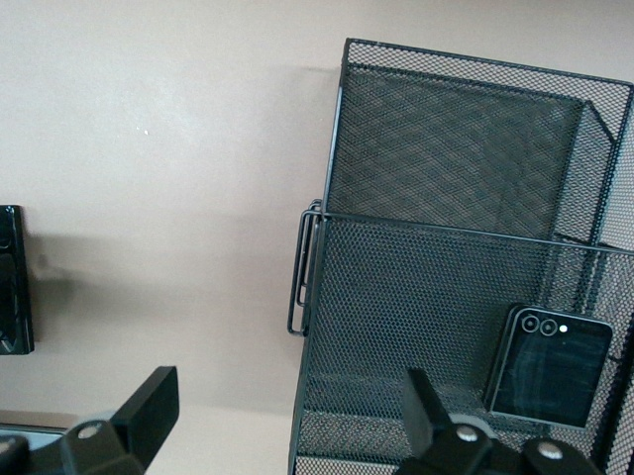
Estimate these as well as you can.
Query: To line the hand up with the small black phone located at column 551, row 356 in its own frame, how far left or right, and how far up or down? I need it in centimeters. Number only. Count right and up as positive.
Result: 17.4, -3.5
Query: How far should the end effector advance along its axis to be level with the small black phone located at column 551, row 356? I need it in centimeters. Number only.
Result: 9.7
